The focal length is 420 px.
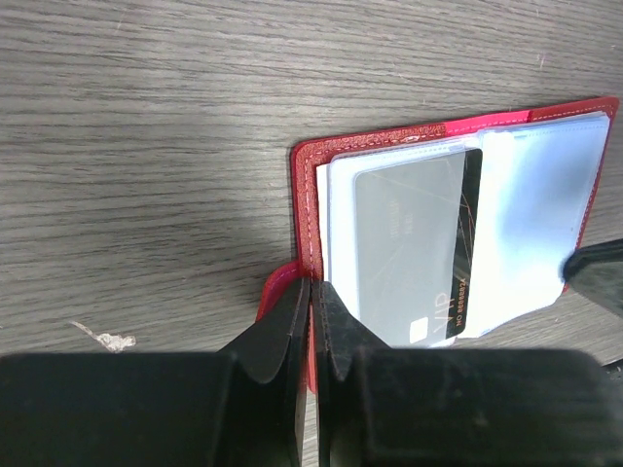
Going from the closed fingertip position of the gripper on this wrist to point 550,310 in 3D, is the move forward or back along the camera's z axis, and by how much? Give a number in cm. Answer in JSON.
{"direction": "forward", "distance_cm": 9.0}

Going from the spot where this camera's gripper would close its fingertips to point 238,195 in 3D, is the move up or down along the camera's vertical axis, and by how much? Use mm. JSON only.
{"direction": "up", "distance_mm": 31}

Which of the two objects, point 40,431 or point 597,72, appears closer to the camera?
point 40,431

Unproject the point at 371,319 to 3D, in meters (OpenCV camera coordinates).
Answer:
(0.023, 0.034, 0.164)

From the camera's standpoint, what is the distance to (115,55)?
0.102 m

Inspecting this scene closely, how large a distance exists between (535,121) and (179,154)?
0.462 ft

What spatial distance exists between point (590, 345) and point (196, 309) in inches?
10.83

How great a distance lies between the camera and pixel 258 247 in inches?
5.50

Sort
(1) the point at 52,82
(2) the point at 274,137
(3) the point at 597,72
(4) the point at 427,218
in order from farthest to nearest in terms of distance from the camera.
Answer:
1. (3) the point at 597,72
2. (4) the point at 427,218
3. (2) the point at 274,137
4. (1) the point at 52,82

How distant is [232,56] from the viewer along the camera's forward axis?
0.374 feet

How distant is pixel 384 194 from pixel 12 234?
11.0 centimetres

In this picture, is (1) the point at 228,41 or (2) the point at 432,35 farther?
(2) the point at 432,35

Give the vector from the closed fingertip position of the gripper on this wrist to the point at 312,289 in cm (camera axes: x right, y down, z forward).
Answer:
(0.2, 0.0, -1.1)

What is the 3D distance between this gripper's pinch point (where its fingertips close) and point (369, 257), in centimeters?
2.5

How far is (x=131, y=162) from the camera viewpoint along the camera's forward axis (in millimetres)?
113

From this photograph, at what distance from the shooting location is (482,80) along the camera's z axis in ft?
0.507

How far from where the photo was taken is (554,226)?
194 millimetres

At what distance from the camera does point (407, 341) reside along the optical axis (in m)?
0.178

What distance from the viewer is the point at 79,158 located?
0.107m

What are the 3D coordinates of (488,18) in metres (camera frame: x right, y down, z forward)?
(0.062, -0.075, 0.145)

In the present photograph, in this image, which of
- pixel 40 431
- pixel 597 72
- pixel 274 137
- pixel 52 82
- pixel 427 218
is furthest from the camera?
pixel 597 72

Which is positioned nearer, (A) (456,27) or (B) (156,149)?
(B) (156,149)

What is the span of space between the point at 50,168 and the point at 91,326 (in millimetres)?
48

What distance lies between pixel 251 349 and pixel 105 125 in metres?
0.069

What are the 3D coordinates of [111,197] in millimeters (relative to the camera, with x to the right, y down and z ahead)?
(-54, -10, 114)

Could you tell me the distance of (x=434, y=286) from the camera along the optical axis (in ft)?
0.565

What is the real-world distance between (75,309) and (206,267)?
0.039 metres
